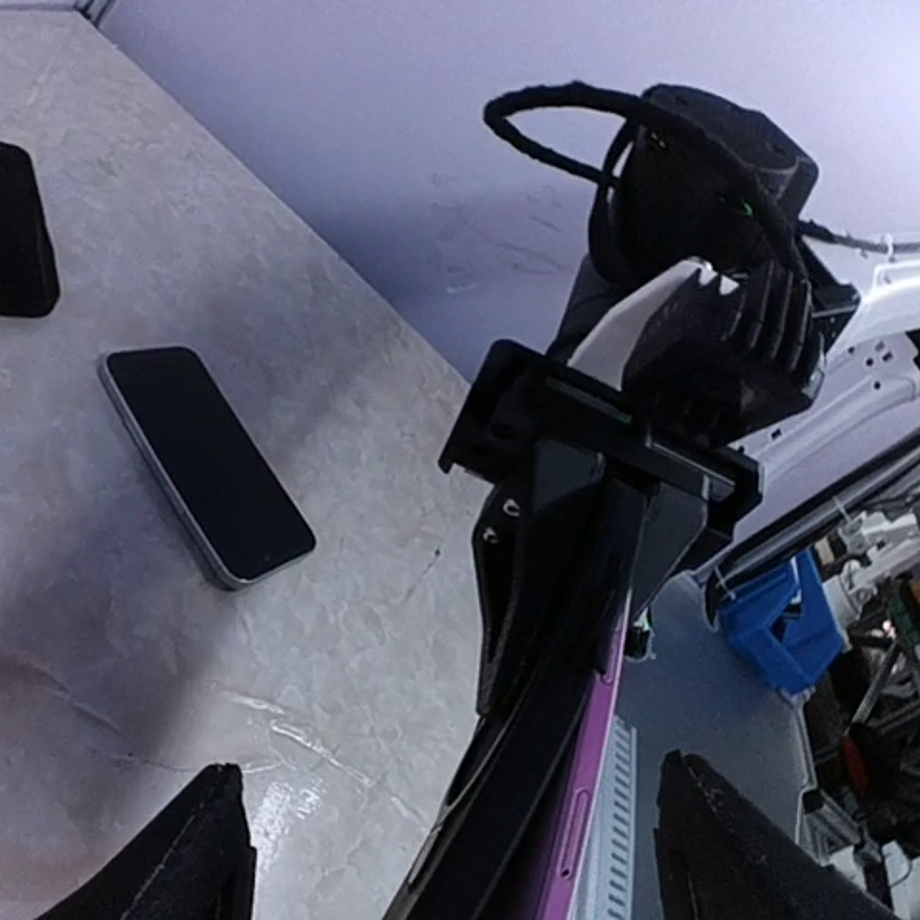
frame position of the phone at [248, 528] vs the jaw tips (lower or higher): higher
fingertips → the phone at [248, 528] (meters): 0.263
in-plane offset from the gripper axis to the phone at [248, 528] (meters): 0.101 left / 0.091 down
